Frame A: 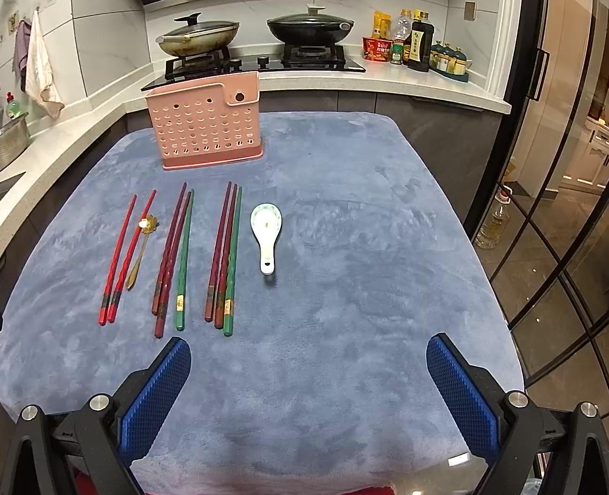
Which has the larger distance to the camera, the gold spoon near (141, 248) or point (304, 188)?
point (304, 188)
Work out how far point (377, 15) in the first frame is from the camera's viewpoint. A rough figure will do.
0.99 m
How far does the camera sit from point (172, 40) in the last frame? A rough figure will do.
0.74 m
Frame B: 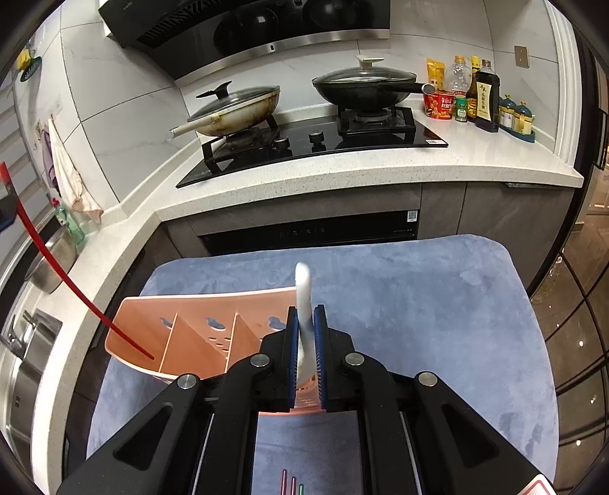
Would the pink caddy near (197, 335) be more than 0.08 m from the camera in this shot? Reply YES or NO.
YES
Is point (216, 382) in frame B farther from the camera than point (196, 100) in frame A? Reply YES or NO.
NO
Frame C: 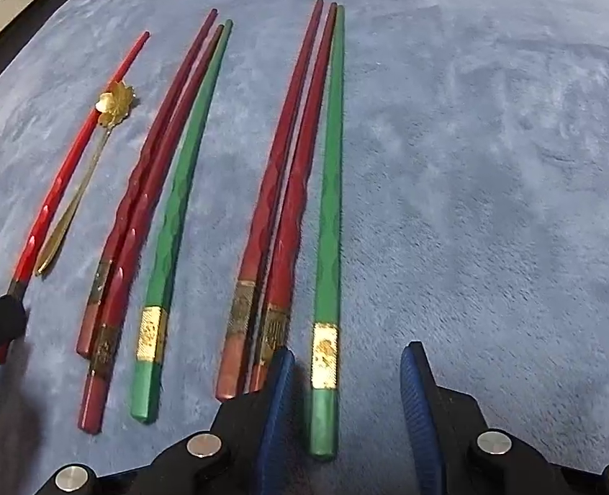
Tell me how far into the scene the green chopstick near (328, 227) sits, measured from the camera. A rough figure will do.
0.15 m
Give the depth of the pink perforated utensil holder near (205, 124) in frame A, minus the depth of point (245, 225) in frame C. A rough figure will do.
0.26 m
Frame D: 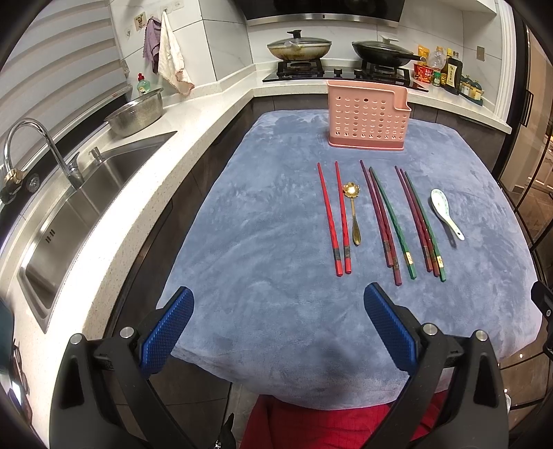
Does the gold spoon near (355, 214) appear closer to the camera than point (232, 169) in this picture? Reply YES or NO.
YES
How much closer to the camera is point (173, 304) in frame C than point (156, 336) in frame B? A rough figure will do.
0.05 m
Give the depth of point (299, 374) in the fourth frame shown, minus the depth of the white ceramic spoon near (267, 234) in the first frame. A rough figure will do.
-0.15 m
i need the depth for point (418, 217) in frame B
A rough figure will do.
0.52 m
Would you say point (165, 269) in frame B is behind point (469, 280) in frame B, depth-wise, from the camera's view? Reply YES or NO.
YES
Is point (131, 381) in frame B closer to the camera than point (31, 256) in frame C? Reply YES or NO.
NO
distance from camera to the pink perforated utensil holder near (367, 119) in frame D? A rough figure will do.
0.38 m
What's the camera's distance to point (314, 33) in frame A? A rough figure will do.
0.80 m
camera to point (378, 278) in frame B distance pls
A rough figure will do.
0.31 m
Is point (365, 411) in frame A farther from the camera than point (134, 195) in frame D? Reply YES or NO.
NO
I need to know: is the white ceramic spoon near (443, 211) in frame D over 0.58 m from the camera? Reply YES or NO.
NO
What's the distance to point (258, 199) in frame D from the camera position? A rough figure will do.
0.37 m
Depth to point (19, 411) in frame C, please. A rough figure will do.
0.15 m
